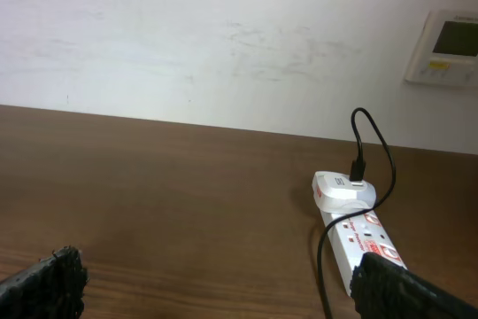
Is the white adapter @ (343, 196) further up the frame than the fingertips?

yes

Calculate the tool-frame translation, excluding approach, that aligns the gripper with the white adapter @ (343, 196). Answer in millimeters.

right 145 mm; down 114 mm

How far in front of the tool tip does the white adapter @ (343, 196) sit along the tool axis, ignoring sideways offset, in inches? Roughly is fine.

9 in

